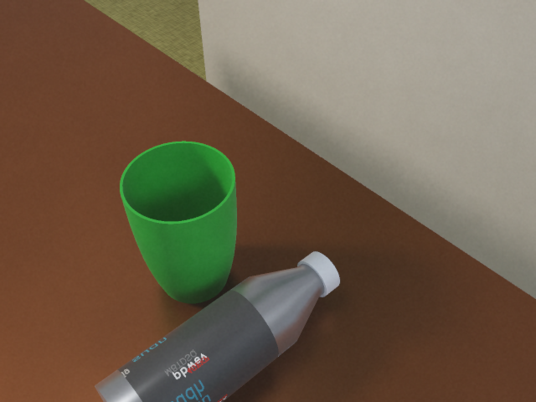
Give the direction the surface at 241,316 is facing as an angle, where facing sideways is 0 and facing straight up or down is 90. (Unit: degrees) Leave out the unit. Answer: 82
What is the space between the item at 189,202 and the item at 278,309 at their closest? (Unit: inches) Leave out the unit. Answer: 0.6
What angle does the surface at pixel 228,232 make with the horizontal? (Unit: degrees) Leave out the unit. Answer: 88
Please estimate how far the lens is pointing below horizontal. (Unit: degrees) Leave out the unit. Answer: 48
